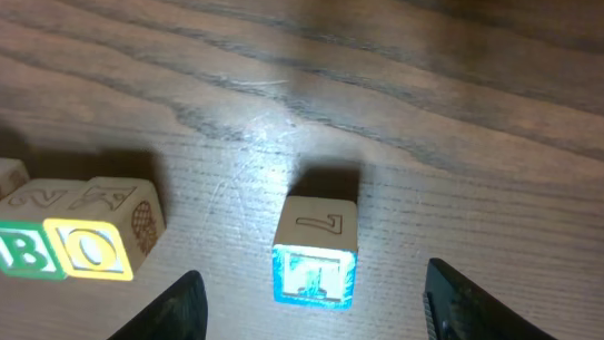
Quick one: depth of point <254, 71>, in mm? It's roughly 128mm from the lens.
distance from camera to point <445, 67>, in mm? I'd estimate 119mm.
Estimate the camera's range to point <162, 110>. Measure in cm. The camera is 14.0cm from point <162, 110>.
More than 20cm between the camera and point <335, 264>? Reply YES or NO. NO
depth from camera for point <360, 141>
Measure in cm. 13.6cm or so.
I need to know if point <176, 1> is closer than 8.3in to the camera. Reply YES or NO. YES
